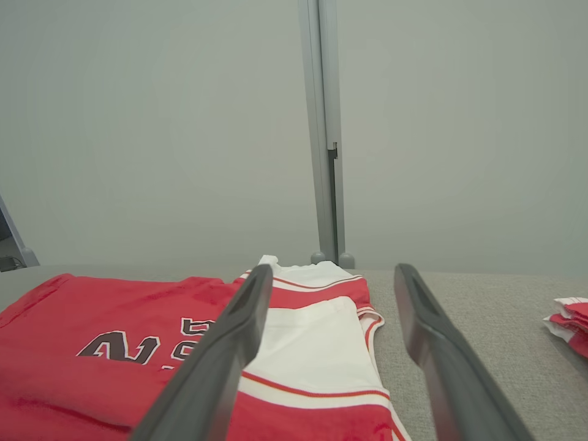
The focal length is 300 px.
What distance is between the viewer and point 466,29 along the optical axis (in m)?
0.520

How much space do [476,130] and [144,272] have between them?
0.643 metres

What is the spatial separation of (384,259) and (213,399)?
2.283ft

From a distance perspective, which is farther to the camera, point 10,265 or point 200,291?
point 10,265

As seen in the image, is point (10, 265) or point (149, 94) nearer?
point (149, 94)

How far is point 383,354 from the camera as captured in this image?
9.59 inches

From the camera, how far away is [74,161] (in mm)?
860

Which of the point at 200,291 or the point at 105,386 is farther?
the point at 200,291

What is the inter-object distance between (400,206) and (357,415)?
549 mm

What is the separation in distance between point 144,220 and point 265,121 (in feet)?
1.464

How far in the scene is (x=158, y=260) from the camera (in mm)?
902

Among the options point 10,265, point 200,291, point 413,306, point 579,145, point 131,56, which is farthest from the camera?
point 10,265

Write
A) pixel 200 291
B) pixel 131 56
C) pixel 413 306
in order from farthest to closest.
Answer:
pixel 131 56 > pixel 200 291 > pixel 413 306

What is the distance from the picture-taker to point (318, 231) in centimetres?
74.3

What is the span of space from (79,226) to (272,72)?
2.387 ft

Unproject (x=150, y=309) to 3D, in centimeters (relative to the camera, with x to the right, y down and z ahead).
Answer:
(-15.7, 9.8, 34.1)

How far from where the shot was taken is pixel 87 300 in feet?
1.232

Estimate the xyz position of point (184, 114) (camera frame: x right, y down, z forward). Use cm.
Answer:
(-24.6, -24.0, 73.2)

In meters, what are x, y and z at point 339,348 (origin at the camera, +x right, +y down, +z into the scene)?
(0.037, 0.106, 0.241)

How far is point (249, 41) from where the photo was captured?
641 mm

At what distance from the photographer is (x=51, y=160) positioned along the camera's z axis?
2.880ft

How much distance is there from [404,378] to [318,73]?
587 mm

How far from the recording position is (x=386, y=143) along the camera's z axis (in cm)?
62.3
